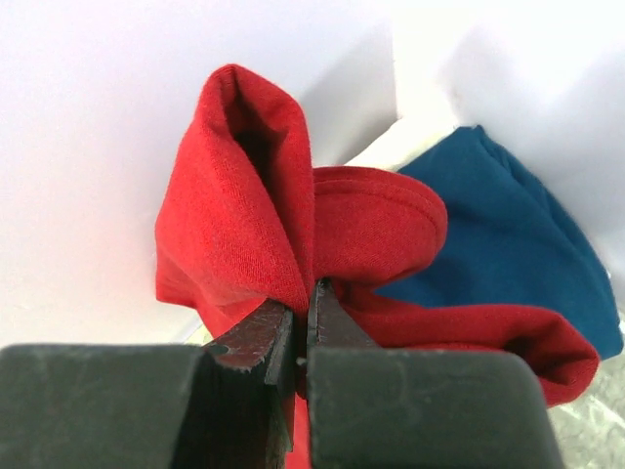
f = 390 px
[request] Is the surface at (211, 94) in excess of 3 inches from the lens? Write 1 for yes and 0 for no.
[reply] 1
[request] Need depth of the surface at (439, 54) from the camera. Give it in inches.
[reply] 11.1
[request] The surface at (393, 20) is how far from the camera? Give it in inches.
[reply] 11.4
